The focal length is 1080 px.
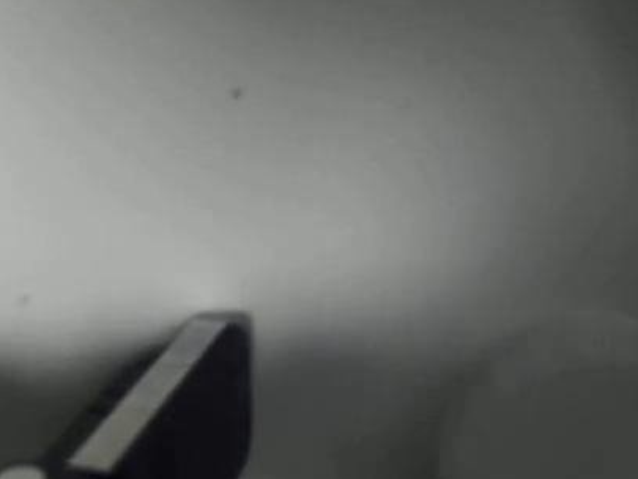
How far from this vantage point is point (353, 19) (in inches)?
5.23

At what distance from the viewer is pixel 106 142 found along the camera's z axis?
0.13 metres

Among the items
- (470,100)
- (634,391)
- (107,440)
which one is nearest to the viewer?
(107,440)

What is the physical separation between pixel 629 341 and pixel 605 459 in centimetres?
1.9

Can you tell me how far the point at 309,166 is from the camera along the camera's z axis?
0.456 feet

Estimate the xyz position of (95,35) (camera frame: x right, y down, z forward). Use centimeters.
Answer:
(-2.7, -2.4, 12.8)

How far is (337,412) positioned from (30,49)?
0.214 ft

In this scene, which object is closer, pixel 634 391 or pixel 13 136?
pixel 13 136

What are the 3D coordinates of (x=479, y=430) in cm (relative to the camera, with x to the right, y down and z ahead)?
(2.3, 2.7, 15.6)

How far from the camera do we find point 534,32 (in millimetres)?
138

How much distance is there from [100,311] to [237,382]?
0.80 inches

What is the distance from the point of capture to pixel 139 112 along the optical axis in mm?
132

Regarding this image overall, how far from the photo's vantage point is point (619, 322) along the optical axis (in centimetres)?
15.7

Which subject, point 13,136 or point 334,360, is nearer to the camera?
point 13,136

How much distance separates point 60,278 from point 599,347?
0.08 meters

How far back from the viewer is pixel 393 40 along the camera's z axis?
135mm

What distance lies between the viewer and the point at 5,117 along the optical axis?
129 mm

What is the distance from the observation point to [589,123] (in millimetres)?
145

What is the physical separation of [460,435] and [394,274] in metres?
0.03

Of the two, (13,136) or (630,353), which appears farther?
(630,353)

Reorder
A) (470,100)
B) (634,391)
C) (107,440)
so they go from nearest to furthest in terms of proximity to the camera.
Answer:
1. (107,440)
2. (470,100)
3. (634,391)

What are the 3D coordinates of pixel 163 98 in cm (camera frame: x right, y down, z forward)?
(-1.9, -1.7, 13.2)

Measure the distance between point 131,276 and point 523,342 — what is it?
56 mm
